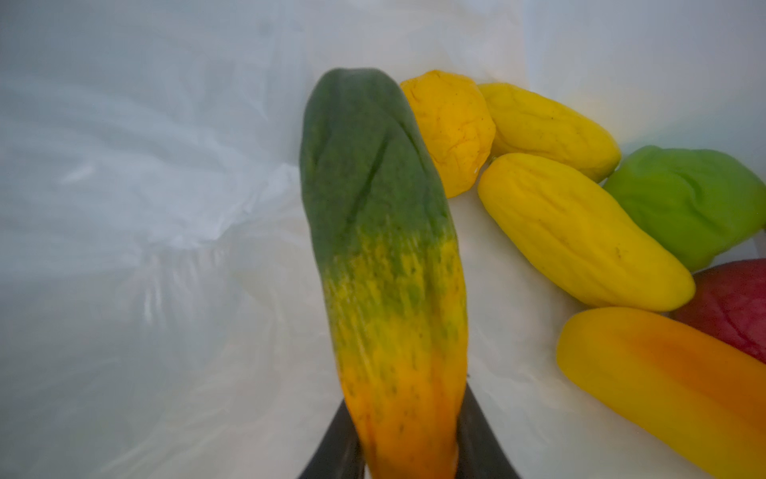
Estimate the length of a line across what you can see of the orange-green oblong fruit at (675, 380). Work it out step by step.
True size ≈ 5.1 cm
Edge pixels: (649, 432), (701, 332)
Size in pixels = √((701 - 649)² + (432 - 332)²) = 113 px
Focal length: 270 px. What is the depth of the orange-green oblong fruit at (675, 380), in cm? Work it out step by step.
Depth = focal length · true size / size in pixels = 270 · 5.1 / 113 = 12.2 cm
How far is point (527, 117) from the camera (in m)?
0.176
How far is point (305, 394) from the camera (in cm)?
14.6
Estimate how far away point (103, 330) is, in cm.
15.4
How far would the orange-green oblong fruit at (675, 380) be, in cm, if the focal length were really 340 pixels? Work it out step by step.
Depth = focal length · true size / size in pixels = 340 · 5.1 / 113 = 15.3 cm
